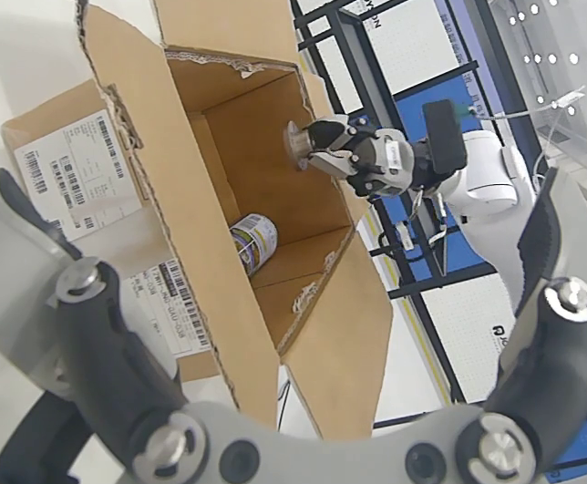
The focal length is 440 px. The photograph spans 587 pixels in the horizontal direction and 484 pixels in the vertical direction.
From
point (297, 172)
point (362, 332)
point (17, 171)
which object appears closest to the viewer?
point (17, 171)

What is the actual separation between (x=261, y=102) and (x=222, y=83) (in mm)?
127

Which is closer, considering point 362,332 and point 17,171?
point 17,171

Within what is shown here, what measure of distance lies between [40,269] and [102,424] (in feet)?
0.10

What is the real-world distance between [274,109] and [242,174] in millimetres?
104

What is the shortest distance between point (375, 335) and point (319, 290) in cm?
11.9

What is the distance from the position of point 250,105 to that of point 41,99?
0.880 ft

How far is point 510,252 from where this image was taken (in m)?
0.53

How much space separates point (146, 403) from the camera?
0.07 metres

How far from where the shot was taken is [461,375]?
3.84 meters

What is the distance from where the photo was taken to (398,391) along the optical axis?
118.58 inches

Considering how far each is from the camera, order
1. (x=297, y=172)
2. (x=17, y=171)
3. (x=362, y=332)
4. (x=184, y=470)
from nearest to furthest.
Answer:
(x=184, y=470) → (x=17, y=171) → (x=362, y=332) → (x=297, y=172)

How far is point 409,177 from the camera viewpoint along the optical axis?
474mm

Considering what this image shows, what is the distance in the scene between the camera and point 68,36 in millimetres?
425

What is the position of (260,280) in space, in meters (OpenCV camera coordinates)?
(-0.036, 0.041, 0.506)

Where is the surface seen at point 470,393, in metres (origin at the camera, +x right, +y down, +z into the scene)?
(1.505, 1.281, 3.843)

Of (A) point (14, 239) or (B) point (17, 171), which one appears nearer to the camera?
(A) point (14, 239)

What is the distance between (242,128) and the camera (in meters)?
0.60

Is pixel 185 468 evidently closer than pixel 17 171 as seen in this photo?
Yes

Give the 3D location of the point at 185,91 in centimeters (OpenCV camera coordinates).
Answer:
(-11.3, -15.4, 44.2)

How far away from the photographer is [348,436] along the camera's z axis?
360 mm

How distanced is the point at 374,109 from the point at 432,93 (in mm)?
2186

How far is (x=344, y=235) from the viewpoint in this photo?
0.56 meters
